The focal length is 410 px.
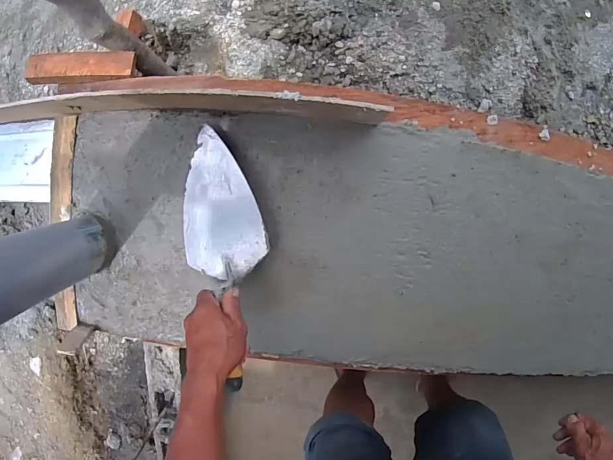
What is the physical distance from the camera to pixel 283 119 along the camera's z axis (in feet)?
1.83

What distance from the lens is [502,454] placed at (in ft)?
1.79

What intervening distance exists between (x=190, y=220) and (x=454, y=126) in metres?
0.41

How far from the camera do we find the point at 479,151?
55.0 cm

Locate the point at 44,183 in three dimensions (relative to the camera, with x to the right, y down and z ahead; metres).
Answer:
(-0.491, -0.103, 0.650)

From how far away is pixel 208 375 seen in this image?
0.40 metres

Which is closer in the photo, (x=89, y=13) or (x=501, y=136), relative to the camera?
(x=89, y=13)

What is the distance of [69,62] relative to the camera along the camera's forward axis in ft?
1.85

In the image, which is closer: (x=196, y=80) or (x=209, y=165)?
(x=209, y=165)

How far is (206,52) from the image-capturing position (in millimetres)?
837

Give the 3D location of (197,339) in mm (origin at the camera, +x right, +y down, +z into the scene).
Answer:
(-120, 114, 421)

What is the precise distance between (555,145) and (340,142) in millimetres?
366

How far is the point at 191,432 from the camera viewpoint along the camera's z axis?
1.166 ft

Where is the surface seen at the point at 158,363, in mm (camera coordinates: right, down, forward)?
(-368, 310, 911)

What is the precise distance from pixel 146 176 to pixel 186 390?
0.32 meters

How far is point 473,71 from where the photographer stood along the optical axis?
80.2cm

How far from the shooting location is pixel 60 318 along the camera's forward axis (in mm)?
598

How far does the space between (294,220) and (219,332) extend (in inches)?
8.20

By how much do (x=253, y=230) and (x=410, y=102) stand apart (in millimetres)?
305

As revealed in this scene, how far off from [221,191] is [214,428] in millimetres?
297
